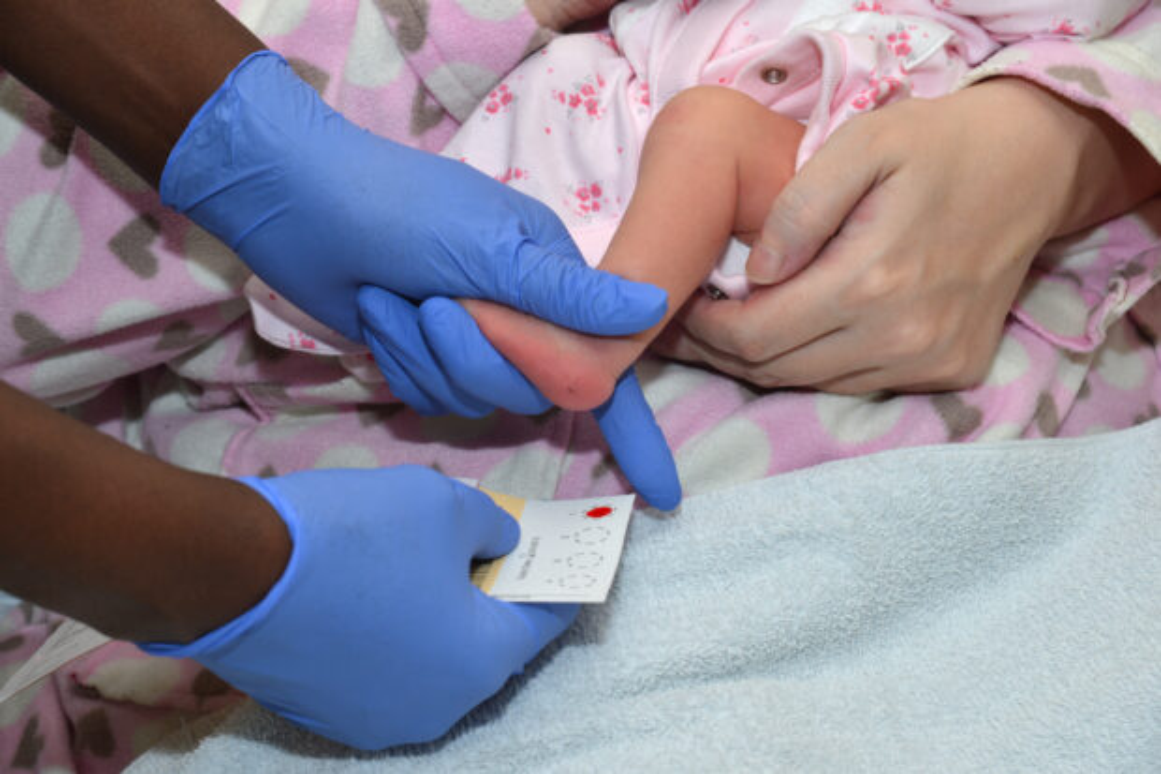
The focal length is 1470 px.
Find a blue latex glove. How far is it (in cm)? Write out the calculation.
Pixel: (401, 250)
Edges: (195, 119), (675, 467)
Span in the image = sqrt((675 - 195)^2 + (467 - 119)^2) = 593 px
True span: about 20.3 cm
Depth = focal length * true span / span in the image = 1470 * 20.3 / 593 = 50.3 cm
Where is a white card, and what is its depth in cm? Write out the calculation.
Pixel: (560, 550)
Edges: (478, 585), (631, 514)
Span in the image = sqrt((631 - 478)^2 + (585 - 514)^2) = 169 px
True span: about 5.5 cm
Depth = focal length * true span / span in the image = 1470 * 5.5 / 169 = 47.8 cm
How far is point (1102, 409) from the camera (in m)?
0.553
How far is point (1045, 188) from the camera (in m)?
0.504
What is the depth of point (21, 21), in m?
0.487
